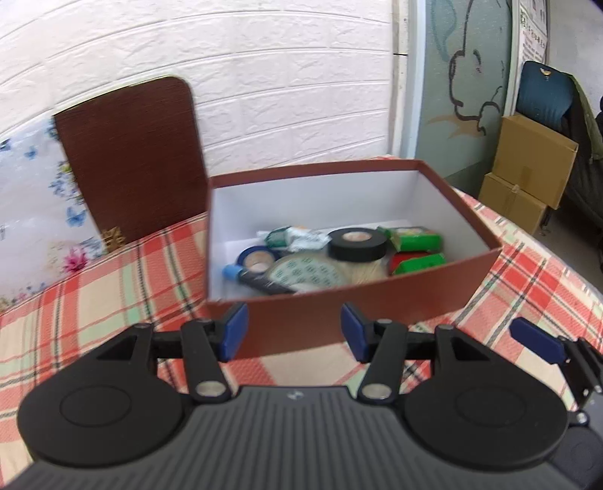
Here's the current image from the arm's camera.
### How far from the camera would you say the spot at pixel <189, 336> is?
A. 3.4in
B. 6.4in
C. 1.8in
A

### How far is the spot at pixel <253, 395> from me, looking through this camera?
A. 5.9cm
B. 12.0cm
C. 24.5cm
A

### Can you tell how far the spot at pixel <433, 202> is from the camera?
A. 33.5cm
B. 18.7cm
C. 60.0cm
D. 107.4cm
A

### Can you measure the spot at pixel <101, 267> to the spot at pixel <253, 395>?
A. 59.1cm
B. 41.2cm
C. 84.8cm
B

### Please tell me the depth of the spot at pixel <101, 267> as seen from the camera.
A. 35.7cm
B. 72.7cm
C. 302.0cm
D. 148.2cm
A

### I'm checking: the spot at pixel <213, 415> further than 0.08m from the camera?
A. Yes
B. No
B

